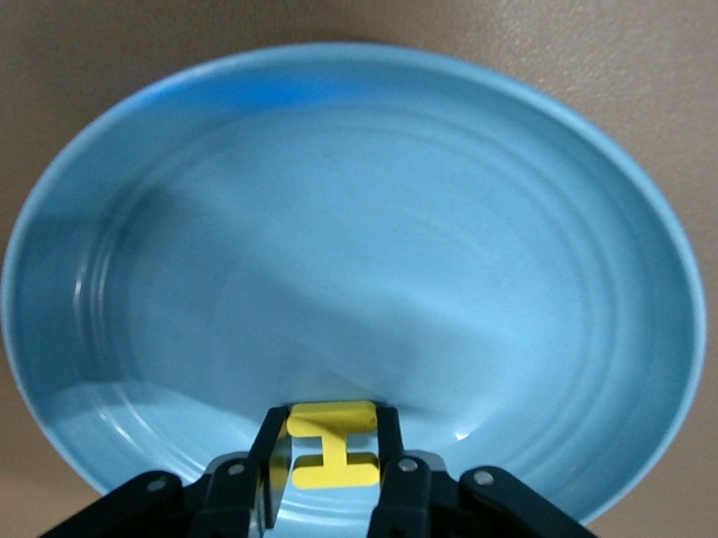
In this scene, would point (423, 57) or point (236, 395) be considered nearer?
point (423, 57)

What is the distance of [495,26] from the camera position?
0.101 meters

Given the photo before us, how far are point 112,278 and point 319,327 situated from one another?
0.211ft

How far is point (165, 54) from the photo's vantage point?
10.6 centimetres

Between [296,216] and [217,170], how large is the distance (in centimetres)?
2.4

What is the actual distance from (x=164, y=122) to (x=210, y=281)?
0.166ft

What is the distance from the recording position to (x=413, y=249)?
0.406 ft

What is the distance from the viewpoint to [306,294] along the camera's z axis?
5.22 inches

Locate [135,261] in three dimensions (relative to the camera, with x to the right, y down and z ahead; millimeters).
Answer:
(-67, -3, 128)

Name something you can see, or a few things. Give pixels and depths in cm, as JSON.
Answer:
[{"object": "plate", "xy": [338, 248], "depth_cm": 12.5}]

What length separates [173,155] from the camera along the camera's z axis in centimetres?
10.8

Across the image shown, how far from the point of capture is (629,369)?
0.419 feet

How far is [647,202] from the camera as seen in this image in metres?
0.103

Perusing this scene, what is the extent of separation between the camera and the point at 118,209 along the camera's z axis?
11.7 cm

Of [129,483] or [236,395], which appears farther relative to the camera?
[236,395]

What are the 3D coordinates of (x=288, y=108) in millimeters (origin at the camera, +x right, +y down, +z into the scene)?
(-17, -37, 99)

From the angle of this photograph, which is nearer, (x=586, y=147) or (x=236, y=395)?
(x=586, y=147)

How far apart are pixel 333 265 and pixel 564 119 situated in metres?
0.070
